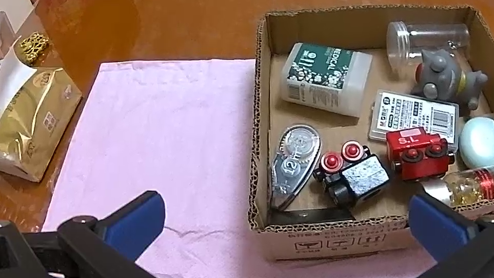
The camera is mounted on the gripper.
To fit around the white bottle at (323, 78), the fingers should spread eight centimetres.
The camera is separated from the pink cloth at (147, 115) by forty-one centimetres.
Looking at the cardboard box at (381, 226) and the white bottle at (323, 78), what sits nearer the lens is the cardboard box.
